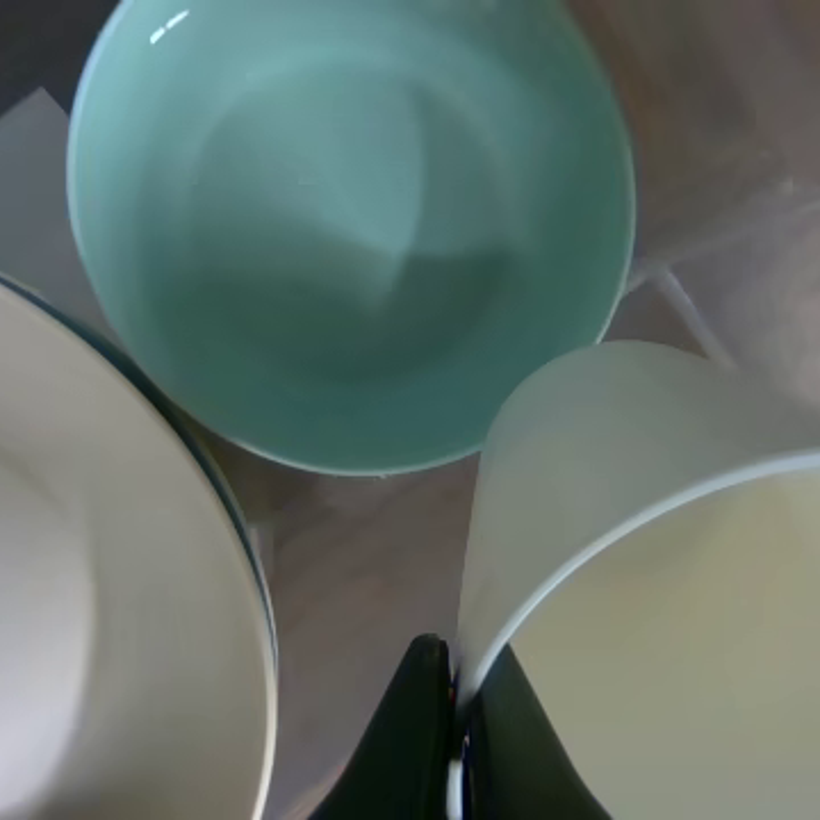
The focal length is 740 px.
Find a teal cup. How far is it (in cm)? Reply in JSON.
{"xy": [351, 158], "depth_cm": 20.1}
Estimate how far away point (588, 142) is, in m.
0.187
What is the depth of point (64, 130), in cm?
20.4
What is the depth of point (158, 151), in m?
0.181
